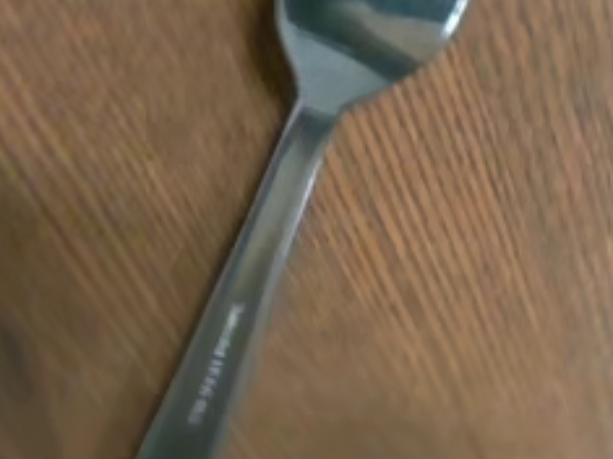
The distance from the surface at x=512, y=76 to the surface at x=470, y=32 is 1.1 centimeters.
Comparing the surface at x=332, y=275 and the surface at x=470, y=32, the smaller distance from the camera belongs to the surface at x=470, y=32.
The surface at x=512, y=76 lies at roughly 14.5 centimeters from the camera.
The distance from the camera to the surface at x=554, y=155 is 15.2 centimeters.
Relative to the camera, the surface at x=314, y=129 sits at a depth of 15.0 centimeters.
